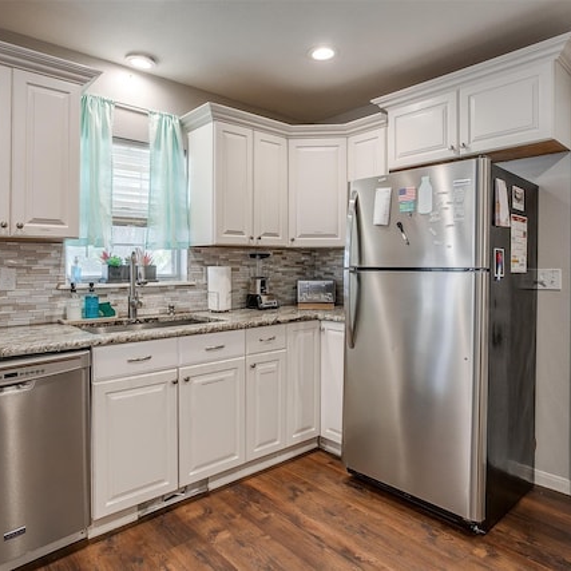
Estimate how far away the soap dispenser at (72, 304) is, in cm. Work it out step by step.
Edges: (73, 282), (72, 321)
Physical size ≈ 21.9 cm
Size in the image = sqrt((73 - 72)^2 + (321 - 282)^2) = 39 px
Focal length ≈ 450 px
Distance = focal length * physical size / size in the image = 450 * 21.9 / 39 = 252.7 cm
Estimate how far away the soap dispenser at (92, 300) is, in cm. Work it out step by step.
Edges: (91, 282), (91, 318)
Physical size ≈ 21.1 cm
Size in the image = 318 - 282 = 36 px
Distance = focal length * physical size / size in the image = 450 * 21.1 / 36 = 263.8 cm
